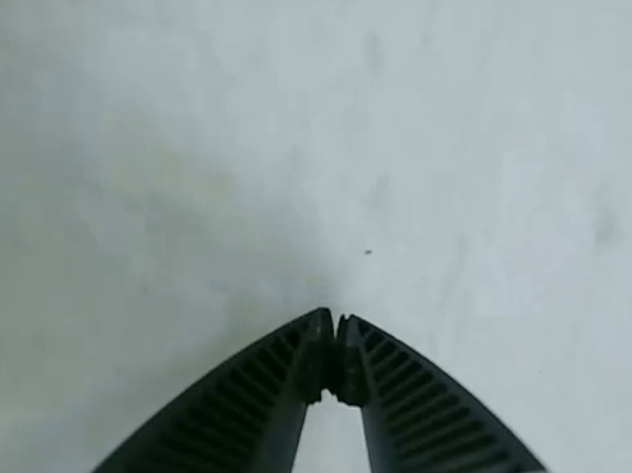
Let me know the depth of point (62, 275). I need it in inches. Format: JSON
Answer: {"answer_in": 5.4}
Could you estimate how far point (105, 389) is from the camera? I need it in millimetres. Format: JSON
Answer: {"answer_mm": 142}
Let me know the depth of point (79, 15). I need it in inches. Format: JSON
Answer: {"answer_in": 5.1}
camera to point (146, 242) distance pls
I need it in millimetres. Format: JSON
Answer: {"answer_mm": 139}
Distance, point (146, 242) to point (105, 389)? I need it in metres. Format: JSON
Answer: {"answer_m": 0.036}
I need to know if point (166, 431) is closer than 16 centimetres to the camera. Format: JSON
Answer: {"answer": true}
